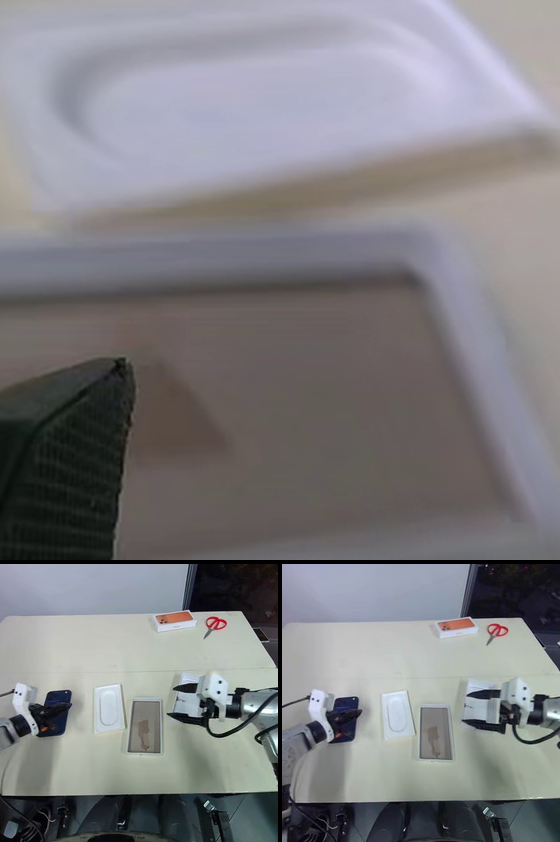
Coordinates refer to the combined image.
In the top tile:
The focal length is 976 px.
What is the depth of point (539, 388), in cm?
25.8
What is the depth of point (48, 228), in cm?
26.1
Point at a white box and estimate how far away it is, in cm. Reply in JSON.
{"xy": [262, 94], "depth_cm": 31.2}
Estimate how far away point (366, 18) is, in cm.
34.9
